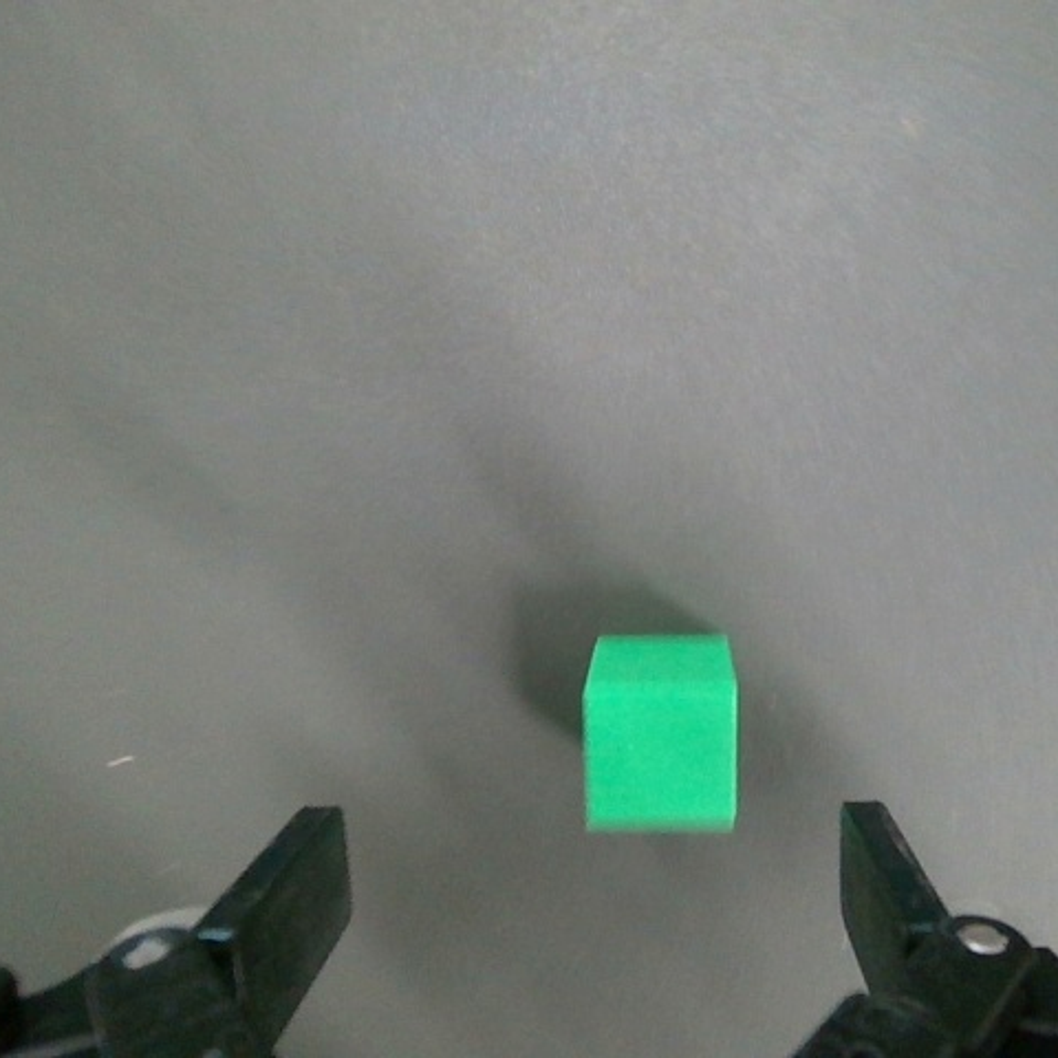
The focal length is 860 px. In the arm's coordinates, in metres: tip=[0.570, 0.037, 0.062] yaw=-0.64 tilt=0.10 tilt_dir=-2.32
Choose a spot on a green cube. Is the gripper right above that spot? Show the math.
Green cube: pixel (660, 693)
Going straight down, the gripper lands at: (605, 796)
Gap right in the picture ≈ 0.012 m
Gap up in the picture ≈ 0.024 m
Picture right, in the arm's axes = (cos(yaw), sin(yaw)) = (cos(-0.64), sin(-0.64)) = (0.802, -0.597)
Picture up, in the arm's axes = (-sin(yaw), cos(yaw)) = (0.597, 0.802)
Move = gap right × picture right + gap up × picture up = 0.012 × (0.802, -0.597) + 0.024 × (0.597, 0.802) = (0.024, 0.012) m
Goal = tip + move = (0.570, 0.037) + (0.024, 0.012) = (0.594, 0.049) m
Length of the move = √(0.024² + 0.012²) = 0.027 m
Lined up (within 0.02 m)? 0.027 ≥ 0.02, so no
